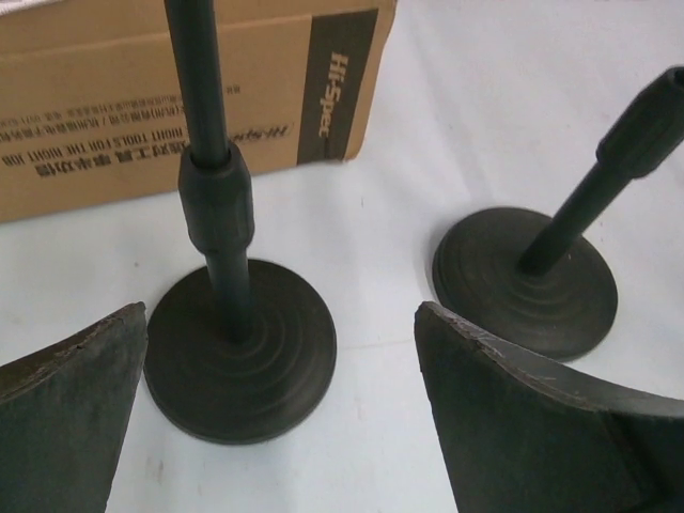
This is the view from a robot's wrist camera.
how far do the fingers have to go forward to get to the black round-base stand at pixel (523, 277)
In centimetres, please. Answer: Approximately 8.6 centimetres
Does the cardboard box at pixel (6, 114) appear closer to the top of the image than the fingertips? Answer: Yes
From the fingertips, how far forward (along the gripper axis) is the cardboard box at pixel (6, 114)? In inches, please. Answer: Approximately 5.1 inches
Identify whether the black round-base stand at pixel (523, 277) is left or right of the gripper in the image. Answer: Right
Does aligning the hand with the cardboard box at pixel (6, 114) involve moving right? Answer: No
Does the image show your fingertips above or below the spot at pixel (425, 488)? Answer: Above
